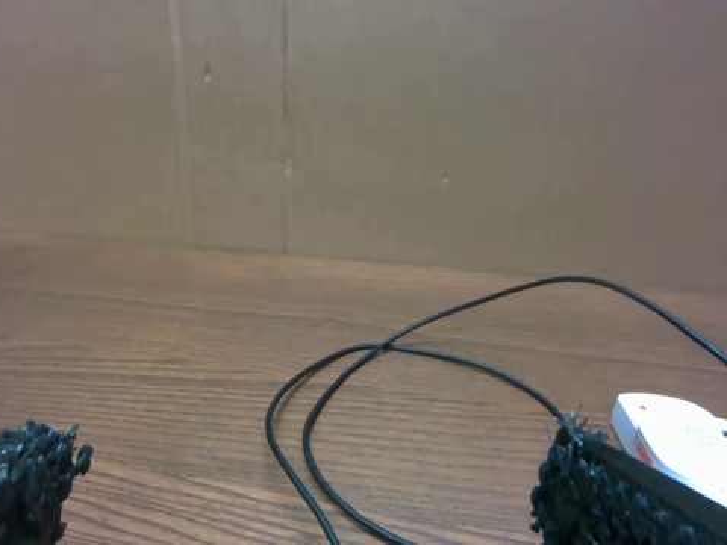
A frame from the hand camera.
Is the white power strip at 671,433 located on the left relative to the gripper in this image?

no

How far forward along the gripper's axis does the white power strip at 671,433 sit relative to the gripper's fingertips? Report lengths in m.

about 0.151 meters

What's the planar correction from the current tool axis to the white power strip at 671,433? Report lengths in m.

right 0.212 meters; down 0.136 meters

